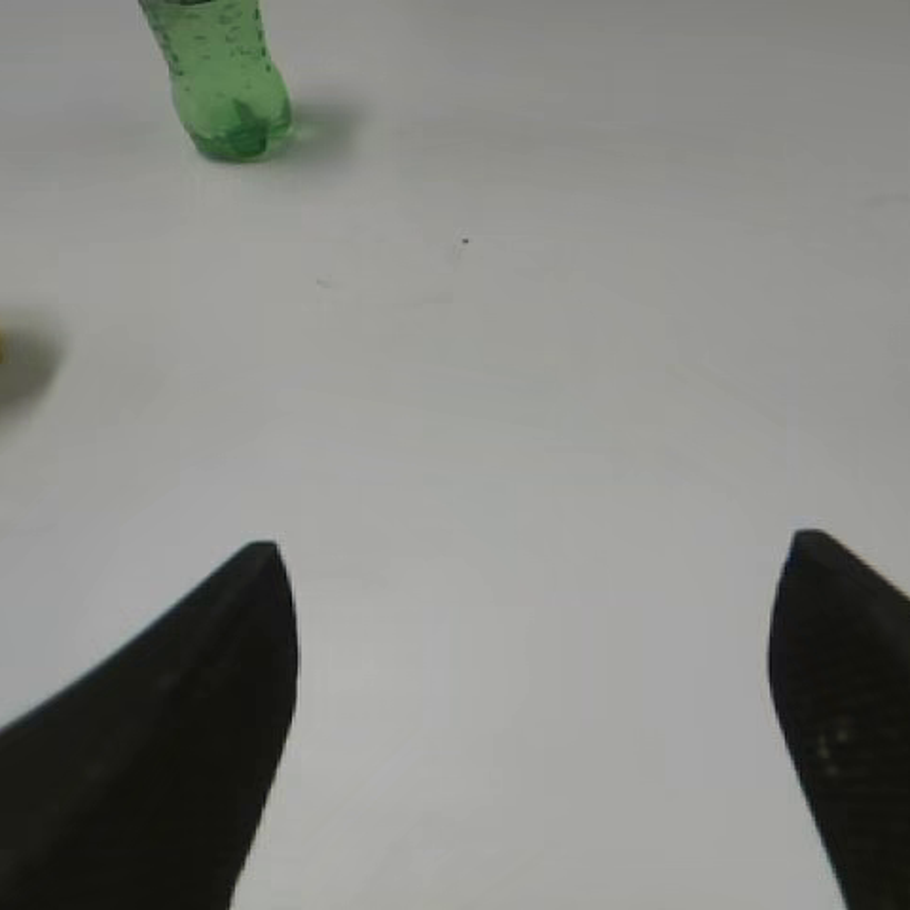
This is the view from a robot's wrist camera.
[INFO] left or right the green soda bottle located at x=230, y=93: Left.
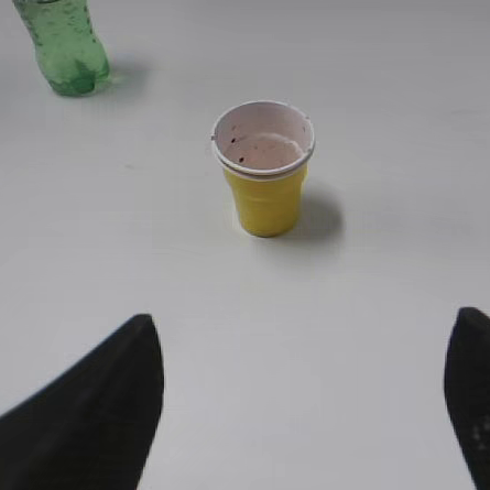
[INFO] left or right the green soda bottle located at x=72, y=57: Left.
